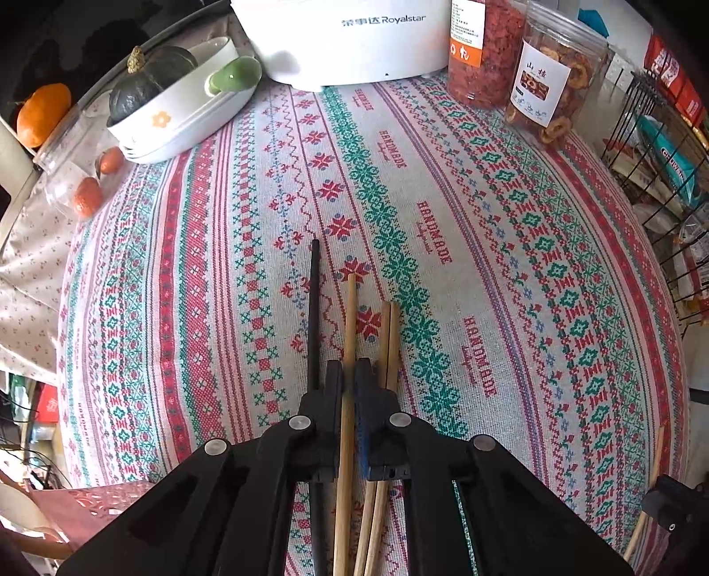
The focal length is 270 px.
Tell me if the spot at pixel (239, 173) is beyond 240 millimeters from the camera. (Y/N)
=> N
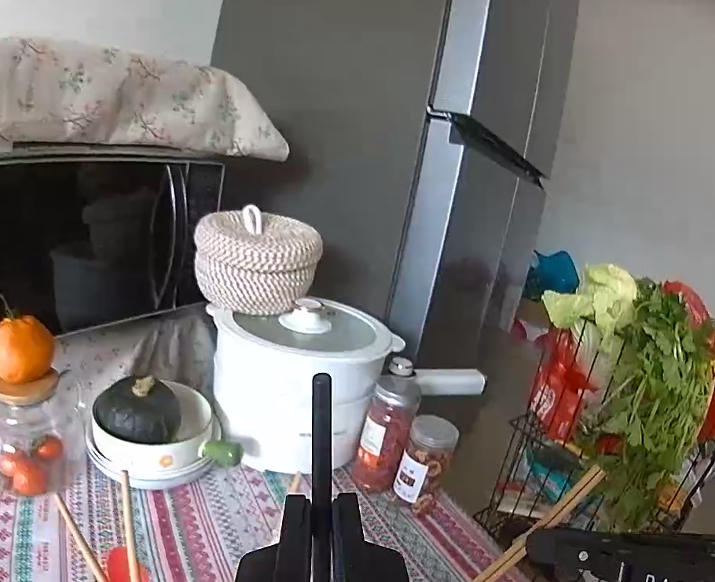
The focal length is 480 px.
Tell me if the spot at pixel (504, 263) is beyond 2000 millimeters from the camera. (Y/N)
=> N
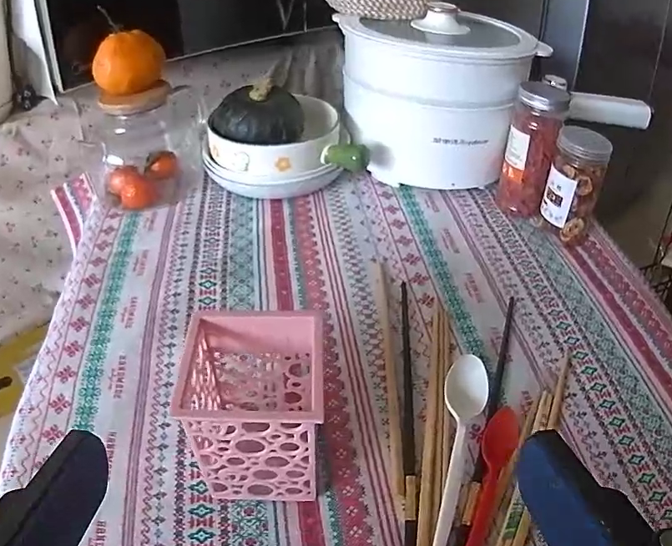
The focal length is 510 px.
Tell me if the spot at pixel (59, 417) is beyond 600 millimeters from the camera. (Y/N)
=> N
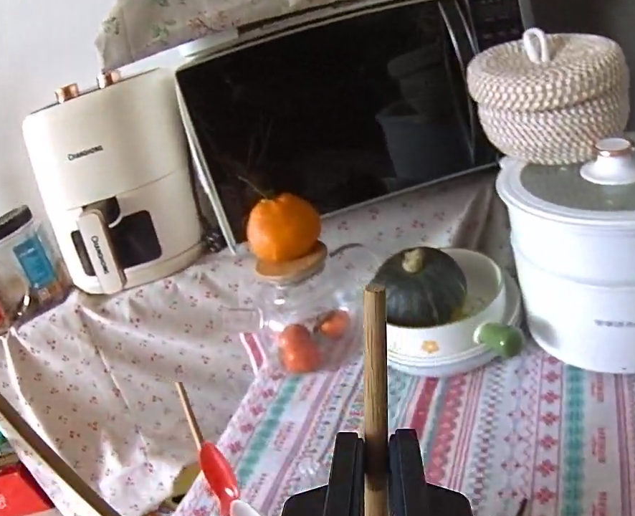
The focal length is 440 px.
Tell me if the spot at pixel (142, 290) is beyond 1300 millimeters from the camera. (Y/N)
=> N
